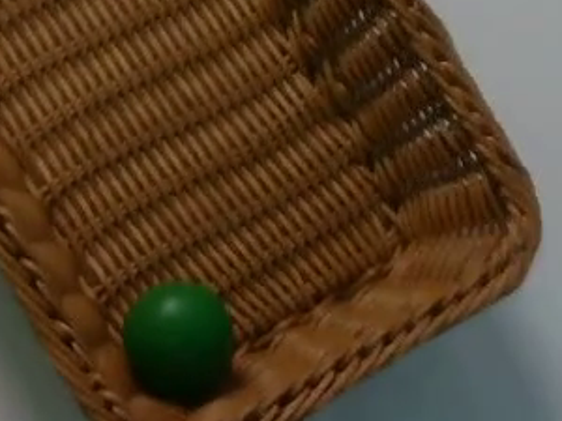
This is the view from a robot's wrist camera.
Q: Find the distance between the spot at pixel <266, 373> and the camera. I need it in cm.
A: 43.2 cm
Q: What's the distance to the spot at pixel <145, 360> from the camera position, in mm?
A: 427 mm
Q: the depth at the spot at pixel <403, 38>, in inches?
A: 18.6 in
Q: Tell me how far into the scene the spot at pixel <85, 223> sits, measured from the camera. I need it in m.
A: 0.470 m
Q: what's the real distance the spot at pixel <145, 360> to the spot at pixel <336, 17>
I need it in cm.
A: 17.1 cm
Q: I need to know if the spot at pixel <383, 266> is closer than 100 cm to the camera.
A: yes
